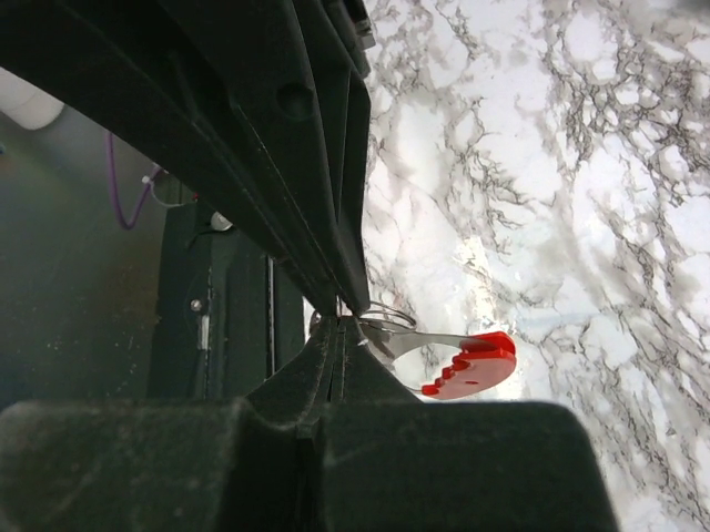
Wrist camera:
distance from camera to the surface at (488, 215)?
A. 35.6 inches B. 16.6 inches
B. 16.6 inches
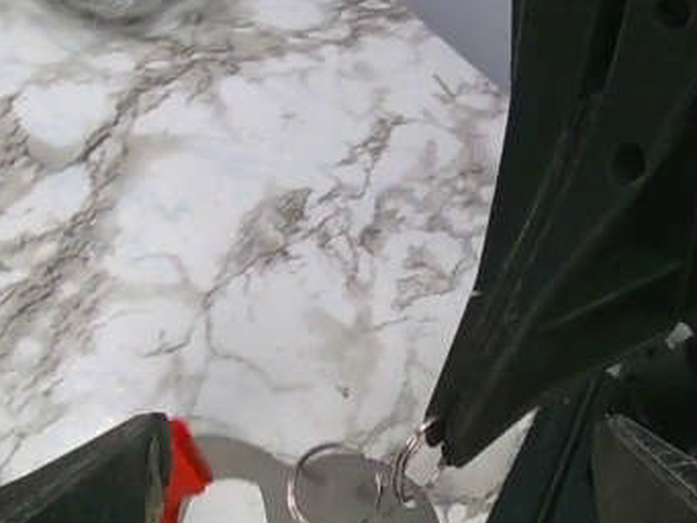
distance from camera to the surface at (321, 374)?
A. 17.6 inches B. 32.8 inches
A. 17.6 inches
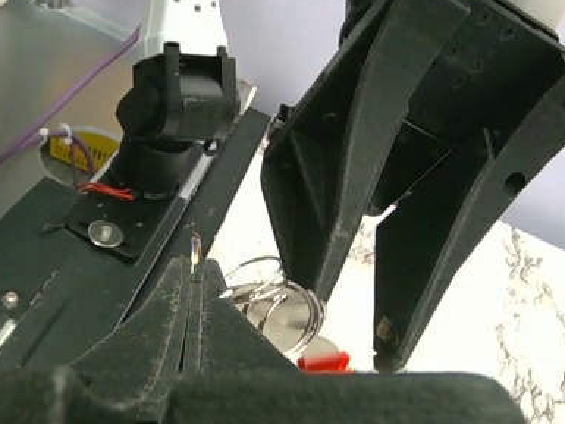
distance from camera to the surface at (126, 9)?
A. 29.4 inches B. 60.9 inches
A. 29.4 inches
